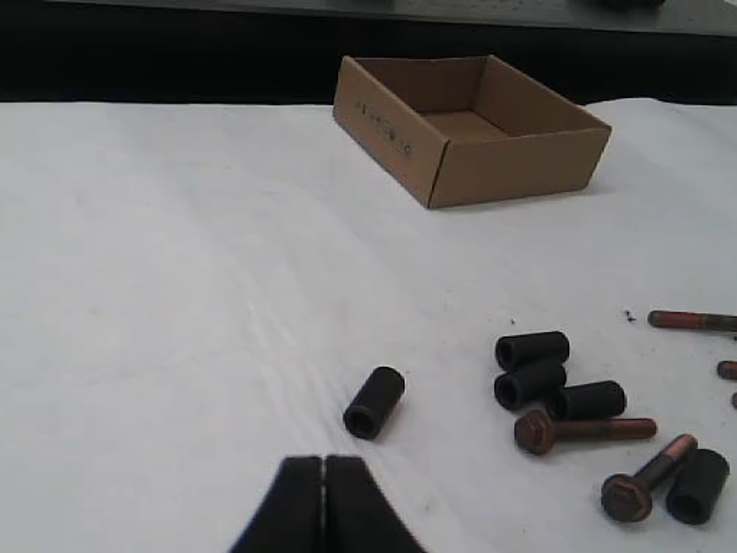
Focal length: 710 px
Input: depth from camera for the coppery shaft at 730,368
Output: approximately 38.0 centimeters
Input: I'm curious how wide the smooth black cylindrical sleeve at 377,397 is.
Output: approximately 1.6 centimeters
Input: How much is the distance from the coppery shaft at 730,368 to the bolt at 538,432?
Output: approximately 14.3 centimeters
